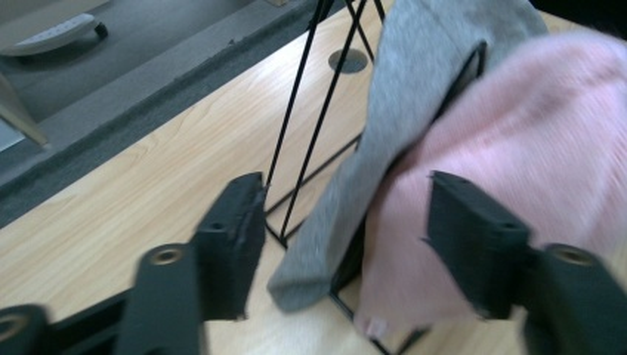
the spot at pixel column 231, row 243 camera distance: 3 in
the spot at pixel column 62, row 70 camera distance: 54 in
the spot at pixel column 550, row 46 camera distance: 4 in
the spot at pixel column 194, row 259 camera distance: 3 in
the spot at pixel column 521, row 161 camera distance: 4 in
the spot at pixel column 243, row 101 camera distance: 15 in
